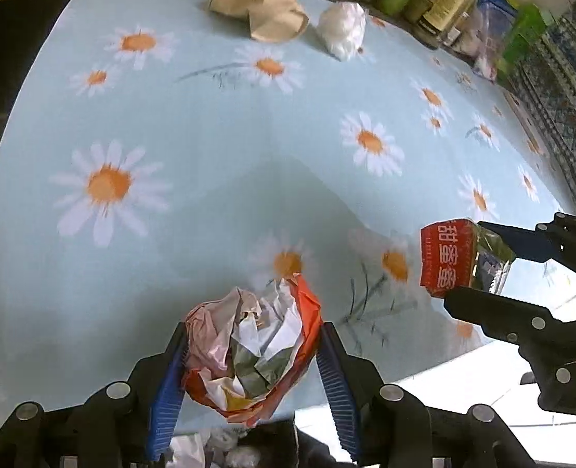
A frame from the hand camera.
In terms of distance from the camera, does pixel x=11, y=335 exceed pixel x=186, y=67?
nope
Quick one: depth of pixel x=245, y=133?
19.4 cm
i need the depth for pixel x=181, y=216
15.7 cm
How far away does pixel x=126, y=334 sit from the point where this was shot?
12.4 cm
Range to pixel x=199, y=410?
12.4 cm
